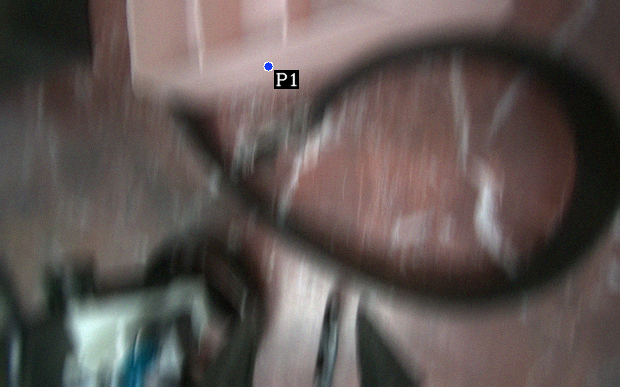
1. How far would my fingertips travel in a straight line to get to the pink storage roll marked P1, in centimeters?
17.0 centimeters
